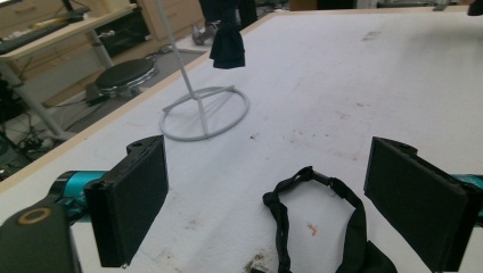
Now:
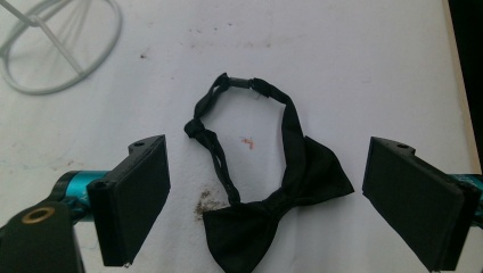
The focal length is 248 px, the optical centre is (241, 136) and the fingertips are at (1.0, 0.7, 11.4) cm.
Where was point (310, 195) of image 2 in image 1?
out of view
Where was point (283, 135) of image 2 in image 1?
[346, 233]
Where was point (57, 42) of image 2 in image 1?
[202, 112]
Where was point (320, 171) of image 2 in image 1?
out of view
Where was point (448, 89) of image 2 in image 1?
out of view
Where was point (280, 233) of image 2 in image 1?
out of view
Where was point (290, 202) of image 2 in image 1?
out of view
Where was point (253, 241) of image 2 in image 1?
out of view
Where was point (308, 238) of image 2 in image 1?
out of view
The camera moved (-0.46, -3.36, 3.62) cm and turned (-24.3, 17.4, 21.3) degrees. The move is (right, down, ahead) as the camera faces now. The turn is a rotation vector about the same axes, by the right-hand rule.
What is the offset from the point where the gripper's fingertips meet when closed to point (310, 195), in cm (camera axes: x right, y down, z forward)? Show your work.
Match in image 1: out of view, so can't triangulate
Estimated depth ≈ 15.8 cm
Right of the camera = (x - centre x) · depth / focal length = (310 - 241) · 15.8 / 248 = 4.4 cm
Down from the camera = (y - centre y) · depth / focal length = (195 - 136) · 15.8 / 248 = 3.8 cm
Offset = (right, down, depth) - fingertips = (4.4, 3.8, 15.8) - (1.0, 0.7, 11.4) = (3.4, 3.1, 4.4) cm
Would closing now pinch that exact spot? no
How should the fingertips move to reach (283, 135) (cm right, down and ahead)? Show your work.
Match in image 1: (346, 233)
Lens distortion: small
Corrected for the turn = (346, 233) rotated by (24.3, -17.4, -21.3) degrees = (269, 96)
Disparity in y = 96 - 135 = -39 px
Pixels from centre = 96 - 136 = -40 px
Depth = (focal length · move down - pixels from centre · move ahead) / disparity = (248 · (-3.36) - (-40) · 3.62) / (-39) = (-833.28 - (-144.8)) / (-39) = -688.48 / (-39) = 17.7 cm
Right of the camera = (x - centre x) · depth / focal length = (283 - 241) · 17.7 / 248 = 3.0 cm
Down from the camera = (y - centre y) · depth / focal length = (135 - 136) · 17.7 / 248 = -0.1 cm
Offset = (right, down, depth) - fingertips = (3.0, -0.1, 17.7) - (1.0, 0.7, 11.4) = (2.0, -0.8, 6.3) cm
Would closing now pinch that exact spot? no
